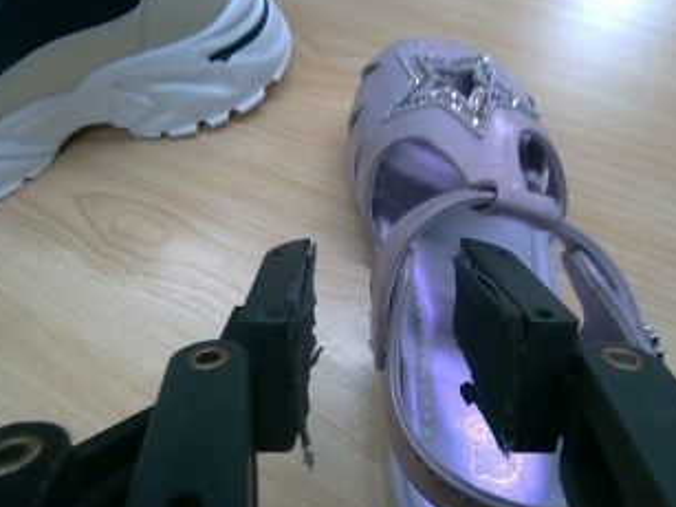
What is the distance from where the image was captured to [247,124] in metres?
0.21

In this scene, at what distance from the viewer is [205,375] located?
0.212 feet

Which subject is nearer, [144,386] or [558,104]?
[144,386]

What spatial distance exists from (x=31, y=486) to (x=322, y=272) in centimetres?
12.8

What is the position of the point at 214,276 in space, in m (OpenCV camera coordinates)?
(-0.044, 0.008, 0.174)

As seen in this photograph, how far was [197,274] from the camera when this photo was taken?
0.573ft

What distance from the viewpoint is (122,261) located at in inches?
7.03

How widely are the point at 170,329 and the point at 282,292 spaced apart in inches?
3.81

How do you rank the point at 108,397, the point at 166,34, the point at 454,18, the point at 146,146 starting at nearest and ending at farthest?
1. the point at 108,397
2. the point at 166,34
3. the point at 146,146
4. the point at 454,18

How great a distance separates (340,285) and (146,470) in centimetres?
12.3

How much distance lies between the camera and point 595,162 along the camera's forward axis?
19.4 cm

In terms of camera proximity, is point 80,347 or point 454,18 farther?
point 454,18

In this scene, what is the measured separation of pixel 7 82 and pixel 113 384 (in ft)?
0.37

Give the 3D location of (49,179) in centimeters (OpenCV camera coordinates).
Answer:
(-12.0, -3.1, 19.9)

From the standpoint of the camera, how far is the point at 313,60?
0.756 feet

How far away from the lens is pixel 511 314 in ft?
0.24

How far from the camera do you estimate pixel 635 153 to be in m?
0.20

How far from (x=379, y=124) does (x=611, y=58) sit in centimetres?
14.6

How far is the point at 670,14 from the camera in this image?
0.784 feet

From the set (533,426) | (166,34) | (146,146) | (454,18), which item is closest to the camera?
(533,426)

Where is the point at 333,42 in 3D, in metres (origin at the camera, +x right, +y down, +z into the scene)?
(-0.002, -0.105, 0.237)

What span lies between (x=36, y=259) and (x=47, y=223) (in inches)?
0.63
